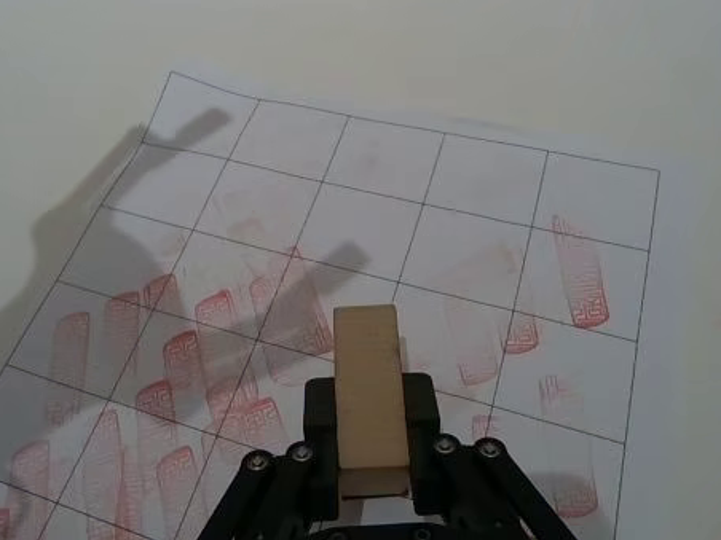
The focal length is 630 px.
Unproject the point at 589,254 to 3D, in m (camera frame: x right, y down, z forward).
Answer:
(0.079, -0.006, 0.219)

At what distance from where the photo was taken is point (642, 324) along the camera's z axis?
209 millimetres

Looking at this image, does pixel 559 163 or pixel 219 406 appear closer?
pixel 219 406

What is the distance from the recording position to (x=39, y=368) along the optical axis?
0.736 feet

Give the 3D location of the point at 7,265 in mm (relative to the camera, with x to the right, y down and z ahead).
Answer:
(-138, -2, 243)

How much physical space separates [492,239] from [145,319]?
0.419 feet

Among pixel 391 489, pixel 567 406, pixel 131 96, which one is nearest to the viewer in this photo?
pixel 391 489

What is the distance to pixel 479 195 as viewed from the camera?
23.3 centimetres

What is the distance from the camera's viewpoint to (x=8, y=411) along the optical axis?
219 mm

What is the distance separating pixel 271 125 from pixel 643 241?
0.148 meters

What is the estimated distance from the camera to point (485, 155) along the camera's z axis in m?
0.237

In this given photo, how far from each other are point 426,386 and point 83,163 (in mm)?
176

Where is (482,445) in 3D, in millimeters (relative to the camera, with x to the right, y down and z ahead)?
(29, 42, 152)

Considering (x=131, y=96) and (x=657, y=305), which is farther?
(x=131, y=96)

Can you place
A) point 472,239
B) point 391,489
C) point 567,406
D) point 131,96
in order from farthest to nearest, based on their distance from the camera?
point 131,96
point 472,239
point 567,406
point 391,489

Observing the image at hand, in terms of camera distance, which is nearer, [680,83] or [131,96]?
[680,83]

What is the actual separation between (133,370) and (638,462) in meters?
0.167

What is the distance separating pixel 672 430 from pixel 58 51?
290mm

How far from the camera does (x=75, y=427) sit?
0.702ft

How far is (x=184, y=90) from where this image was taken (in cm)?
26.4

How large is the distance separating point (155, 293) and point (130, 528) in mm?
79

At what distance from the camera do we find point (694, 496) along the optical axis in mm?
188

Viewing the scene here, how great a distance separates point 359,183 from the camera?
0.240 meters
